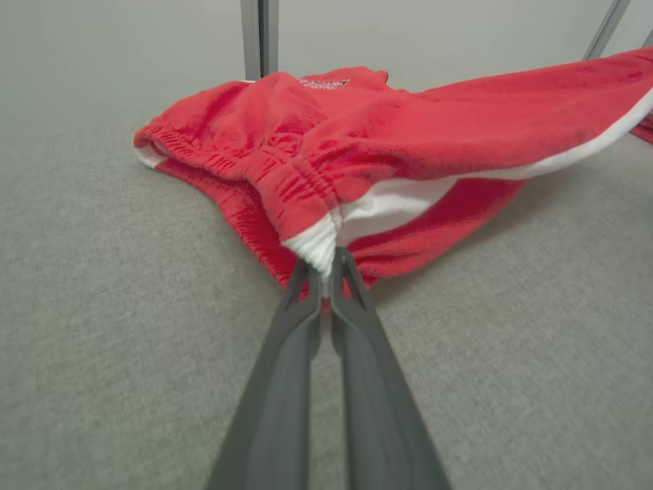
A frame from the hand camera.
farther from lens, the spot at pixel (520, 165) or the spot at pixel (134, 209):
the spot at pixel (134, 209)
farthest of the spot at pixel (549, 39) and the spot at pixel (332, 395):
the spot at pixel (549, 39)
real distance the spot at pixel (118, 325) to the spot at pixel (545, 342):
19.1 centimeters
depth at the spot at pixel (3, 91):
46.0 centimeters
the spot at pixel (545, 342) camera depth:
15.4 centimeters
